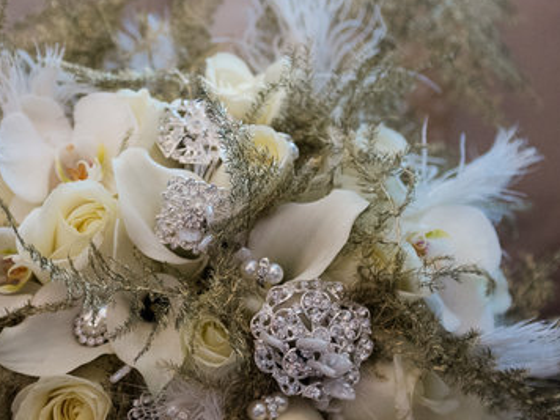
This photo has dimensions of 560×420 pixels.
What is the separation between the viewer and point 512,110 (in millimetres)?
943

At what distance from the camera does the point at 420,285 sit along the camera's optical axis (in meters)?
0.65

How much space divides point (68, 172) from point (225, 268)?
0.11m

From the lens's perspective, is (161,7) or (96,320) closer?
(96,320)

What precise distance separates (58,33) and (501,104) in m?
0.37

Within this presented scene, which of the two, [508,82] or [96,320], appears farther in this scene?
[508,82]

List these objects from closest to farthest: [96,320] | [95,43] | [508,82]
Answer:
1. [96,320]
2. [95,43]
3. [508,82]

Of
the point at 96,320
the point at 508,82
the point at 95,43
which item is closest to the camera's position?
the point at 96,320

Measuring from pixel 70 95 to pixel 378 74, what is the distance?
0.18m

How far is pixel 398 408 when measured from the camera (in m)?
0.66

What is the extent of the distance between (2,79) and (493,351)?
1.03 ft

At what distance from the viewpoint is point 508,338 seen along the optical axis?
676mm

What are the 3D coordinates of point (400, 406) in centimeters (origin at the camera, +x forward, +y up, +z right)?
(66, -11, 6)

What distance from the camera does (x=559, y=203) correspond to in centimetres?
95

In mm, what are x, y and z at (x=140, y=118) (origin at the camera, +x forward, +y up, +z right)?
(659, 51, -77)

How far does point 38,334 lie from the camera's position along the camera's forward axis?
25.0 inches

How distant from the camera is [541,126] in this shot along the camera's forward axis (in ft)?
3.11

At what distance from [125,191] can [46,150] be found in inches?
2.7

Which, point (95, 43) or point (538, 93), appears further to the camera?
point (538, 93)

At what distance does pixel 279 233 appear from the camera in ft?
2.15

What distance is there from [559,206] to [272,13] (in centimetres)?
31

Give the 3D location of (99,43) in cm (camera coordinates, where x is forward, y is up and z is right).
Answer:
(74, 10, -11)

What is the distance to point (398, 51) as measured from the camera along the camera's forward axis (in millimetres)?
727
